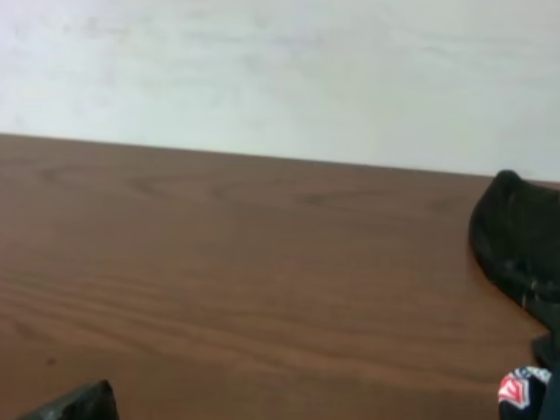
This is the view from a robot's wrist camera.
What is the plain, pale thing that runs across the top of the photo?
A wall, by the look of it.
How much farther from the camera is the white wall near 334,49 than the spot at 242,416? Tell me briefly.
I'd say 10.2 inches.
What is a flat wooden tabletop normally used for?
It is used for putting things on, or for working or eating at.
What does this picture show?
A mostly bare brown wood-grain surface in front of a pale wall, with a dark item carrying a small red, white and blue patch at the right edge and a dark shape at the bottom left.
